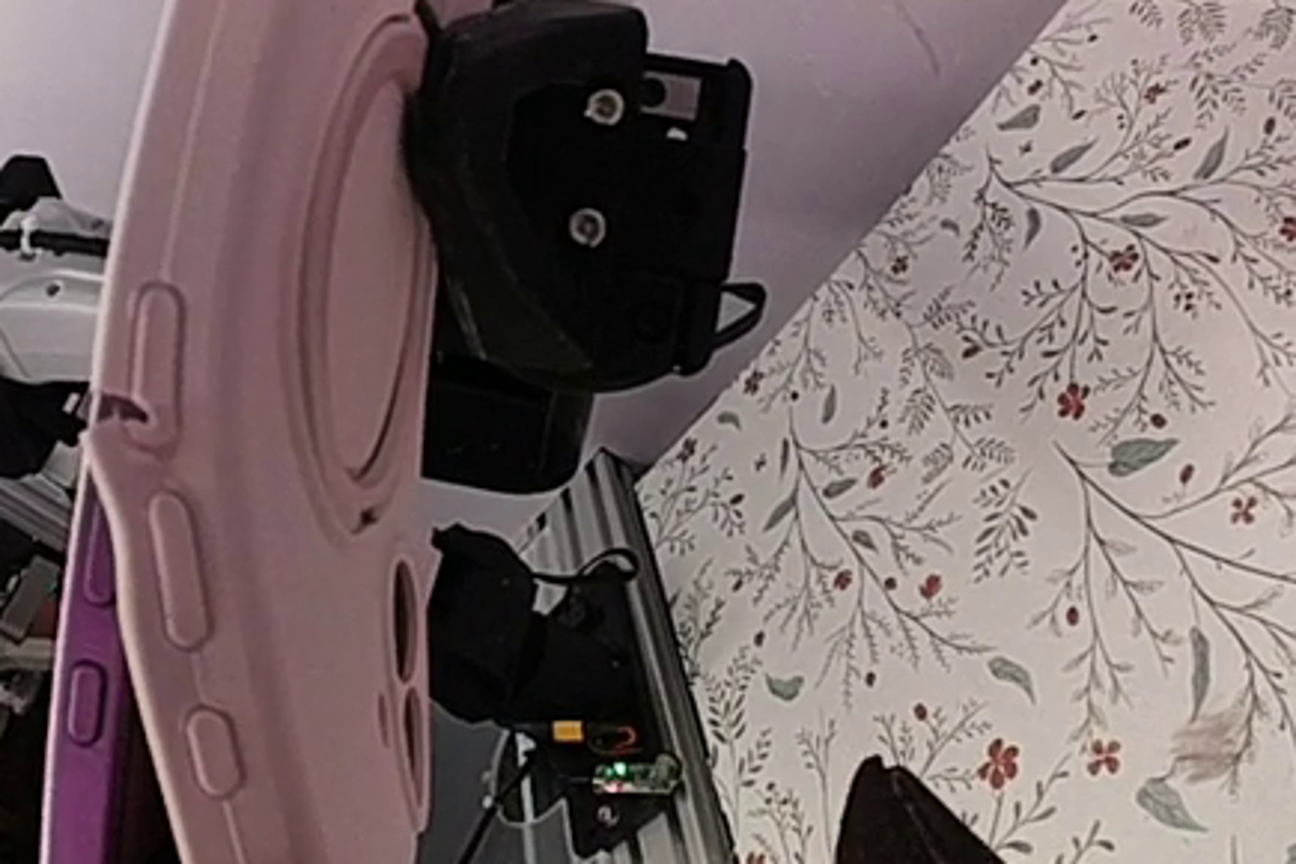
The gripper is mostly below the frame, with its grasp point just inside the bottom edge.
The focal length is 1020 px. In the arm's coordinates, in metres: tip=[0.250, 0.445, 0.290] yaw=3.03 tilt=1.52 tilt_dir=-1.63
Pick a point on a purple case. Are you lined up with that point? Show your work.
Purple case: pixel (105, 823)
Spot straight below the gripper: (563, 830)
Offset right in the image ≈ -0.006 m
Offset up in the image ≈ -0.015 m
Image right, in the arm's axes = (cos(yaw), sin(yaw)) = (cos(3.03), sin(3.03)) = (-0.994, 0.111)
Image up, in the arm's axes = (-sin(yaw), cos(yaw)) = (-0.111, -0.994)
Move = offset right · image right + offset up · image up = -0.006 · (-0.994, 0.111) + (-0.015) · (-0.111, -0.994) = (0.008, 0.014) m
New position = tip + move = (0.250, 0.445) + (0.008, 0.014) = (0.258, 0.459) m
Length of the move = √(0.008² + 0.014²) = 0.016 m
Lined up (within 0.02 m)? 0.016 < 0.02, so yes
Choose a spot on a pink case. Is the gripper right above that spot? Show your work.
Pink case: pixel (269, 263)
Spot straight below the gripper: (563, 830)
Offset right in the image ≈ 0.028 m (measured in the arm's xy plane; from this camera angle, the point appears left of the landing spot)
Offset up in the image ≈ 0.015 m
Image right, in the arm's axes = (cos(yaw), sin(yaw)) = (cos(3.03), sin(3.03)) = (-0.994, 0.111)
Image up, in the arm's axes = (-sin(yaw), cos(yaw)) = (-0.111, -0.994)
Move = offset right · image right + offset up · image up = 0.028 · (-0.994, 0.111) + 0.015 · (-0.111, -0.994) = (-0.029, -0.012) m
New position = tip + move = (0.250, 0.445) + (-0.029, -0.012) = (0.221, 0.433) m
Length of the move = √((-0.029)² + (-0.012)²) = 0.031 m
Lined up (within 0.02 m)? 0.031 ≥ 0.02, so no
